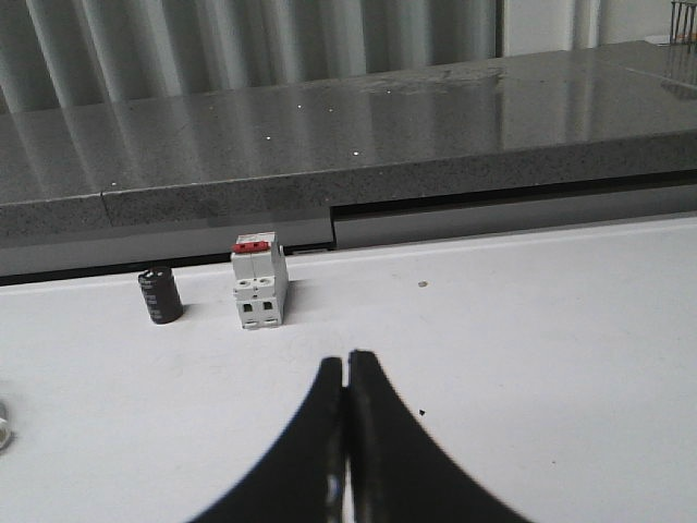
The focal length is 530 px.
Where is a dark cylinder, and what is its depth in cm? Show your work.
Position in the image: (158, 286)
Opposite edges: (152, 268), (170, 322)
Apparent span = √((170 - 152)² + (322 - 268)²) = 57 px
True span ≈ 5.2 cm
Distance from the camera = focal length × true span / apparent span = 530 × 5.2 / 57 = 48.4 cm
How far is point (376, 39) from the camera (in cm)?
100.4
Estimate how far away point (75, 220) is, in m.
0.557
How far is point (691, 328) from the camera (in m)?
0.405
